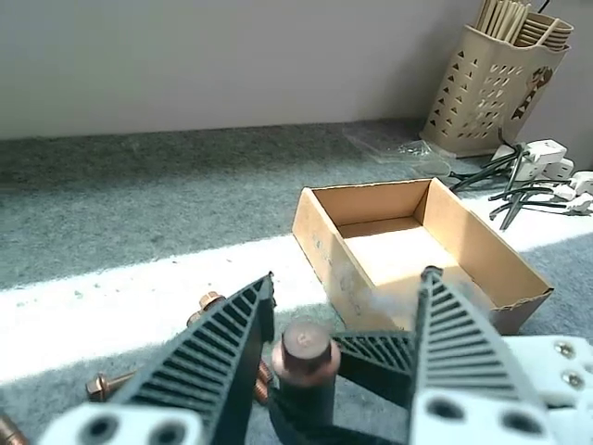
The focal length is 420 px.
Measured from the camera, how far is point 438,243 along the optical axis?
1.371 ft

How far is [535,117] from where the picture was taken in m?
0.757

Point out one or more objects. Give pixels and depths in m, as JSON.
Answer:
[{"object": "beige utensil holder", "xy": [491, 79], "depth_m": 0.512}, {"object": "black sleeve", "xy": [305, 401], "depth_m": 0.125}, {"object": "box", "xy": [464, 236], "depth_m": 0.389}]

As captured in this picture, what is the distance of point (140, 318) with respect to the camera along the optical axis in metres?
0.286

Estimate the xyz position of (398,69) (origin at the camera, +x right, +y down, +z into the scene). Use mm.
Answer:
(142, -213, 581)

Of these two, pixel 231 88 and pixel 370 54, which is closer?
pixel 231 88

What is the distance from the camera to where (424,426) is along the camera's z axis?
0.221 feet

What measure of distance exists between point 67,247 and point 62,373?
0.109m

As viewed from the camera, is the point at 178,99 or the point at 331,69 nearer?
the point at 178,99

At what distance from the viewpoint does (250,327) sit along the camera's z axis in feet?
0.357

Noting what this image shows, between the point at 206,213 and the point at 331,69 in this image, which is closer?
the point at 206,213

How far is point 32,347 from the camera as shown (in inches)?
10.06

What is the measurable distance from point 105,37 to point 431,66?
43.3 centimetres

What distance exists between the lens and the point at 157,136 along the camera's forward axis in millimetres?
470

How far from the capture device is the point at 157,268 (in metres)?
0.323

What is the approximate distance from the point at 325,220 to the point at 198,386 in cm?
24.5

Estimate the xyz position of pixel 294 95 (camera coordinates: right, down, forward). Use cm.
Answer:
(-0.3, -16.1, 53.2)

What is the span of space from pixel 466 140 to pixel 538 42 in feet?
0.454
